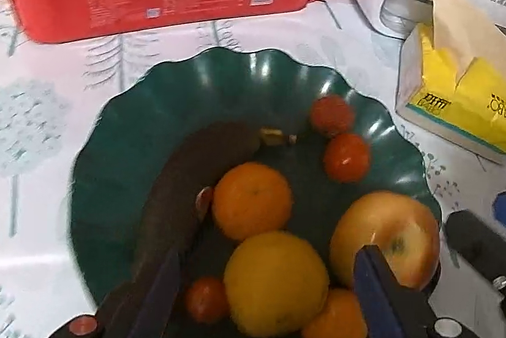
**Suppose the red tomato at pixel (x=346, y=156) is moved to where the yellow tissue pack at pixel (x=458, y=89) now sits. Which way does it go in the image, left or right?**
right

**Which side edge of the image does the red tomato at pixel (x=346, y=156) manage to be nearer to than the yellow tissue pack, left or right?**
left

